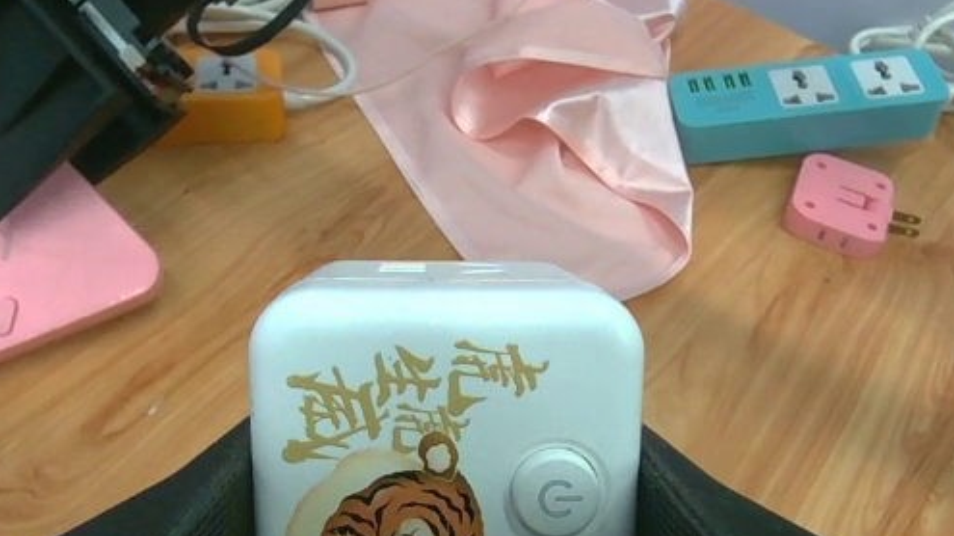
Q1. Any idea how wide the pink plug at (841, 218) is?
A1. About 7.3cm.

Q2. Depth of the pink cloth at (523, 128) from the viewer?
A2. Roughly 49.7cm from the viewpoint.

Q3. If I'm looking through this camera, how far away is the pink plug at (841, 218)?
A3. It's roughly 47.1cm from the lens.

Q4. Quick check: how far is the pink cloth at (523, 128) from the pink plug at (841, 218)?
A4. approx 18.9cm

